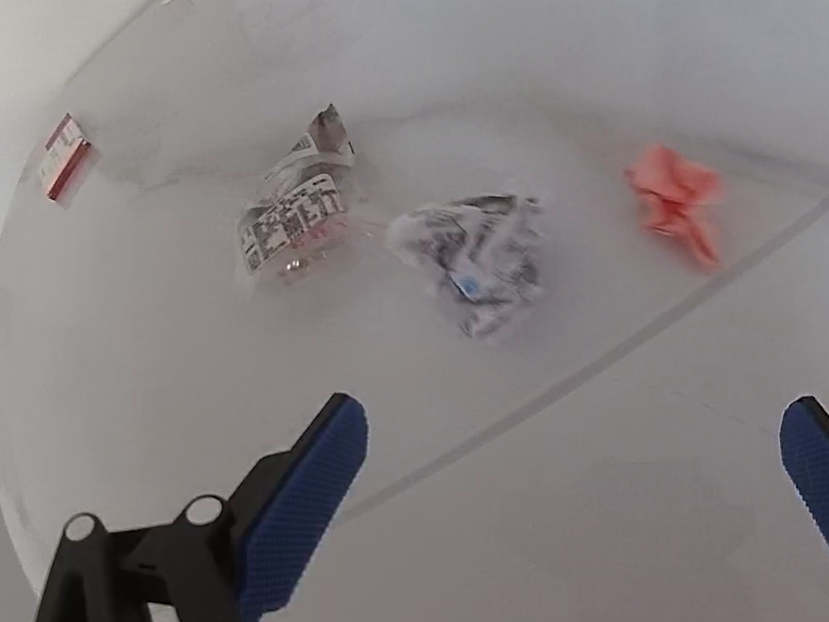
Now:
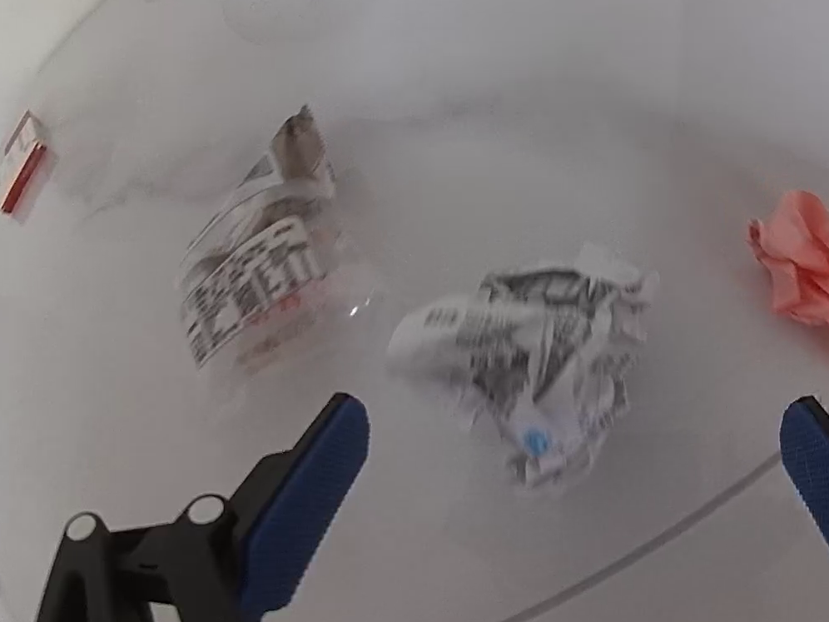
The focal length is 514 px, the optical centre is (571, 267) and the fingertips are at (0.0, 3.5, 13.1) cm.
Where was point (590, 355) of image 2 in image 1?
[503, 236]
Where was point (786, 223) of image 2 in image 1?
[649, 166]
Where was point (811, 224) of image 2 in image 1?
[670, 168]
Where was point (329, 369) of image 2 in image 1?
[346, 280]
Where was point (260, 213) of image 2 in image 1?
[301, 173]
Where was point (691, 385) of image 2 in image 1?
[587, 279]
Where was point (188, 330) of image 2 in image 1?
[246, 251]
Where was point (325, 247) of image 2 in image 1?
[347, 198]
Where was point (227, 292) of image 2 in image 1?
[278, 222]
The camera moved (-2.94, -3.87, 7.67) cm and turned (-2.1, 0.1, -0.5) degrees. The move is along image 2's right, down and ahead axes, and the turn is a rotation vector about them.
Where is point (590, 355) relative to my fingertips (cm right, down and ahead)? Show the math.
In image 1: (503, 236)
Lens distortion: small
With the camera's turn undone = (503, 236) rotated by (2.1, -0.1, 0.5) degrees = (502, 216)
Shift in y = 216 - 355 = -139 px
Pixels from centre = 216 - 267 = -51 px
Depth = (focal length · move down - pixels from centre · move ahead) / shift = (514 · (-3.87) - (-51) · 7.67) / (-139) = (-1989.18 - (-391.17)) / (-139) = -1598.01 / (-139) = 11.5 cm
Right of the camera = (x - centre x) · depth / focal length = (590 - 571) · 11.5 / 514 = 0.4 cm
Down from the camera = (y - centre y) · depth / focal length = (355 - 267) · 11.5 / 514 = 2.0 cm
From the fingertips = (right, down, depth) - fingertips = (0.4, 2.0, 11.5) - (0.0, 3.5, 13.1) = (0.4, -1.5, -1.6) cm
Between the fingers? no
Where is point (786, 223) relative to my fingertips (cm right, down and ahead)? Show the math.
In image 1: (649, 166)
Lens distortion: too large to triangulate
Depth ≈ 14.2 cm
Right of the camera ≈ 6.3 cm
Down from the camera ≈ -1.3 cm
From the fingertips = (right, down, depth) - fingertips = (6.3, -1.3, 14.2) - (0.0, 3.5, 13.1) = (6.3, -4.8, 1.1) cm
Between the fingers? no
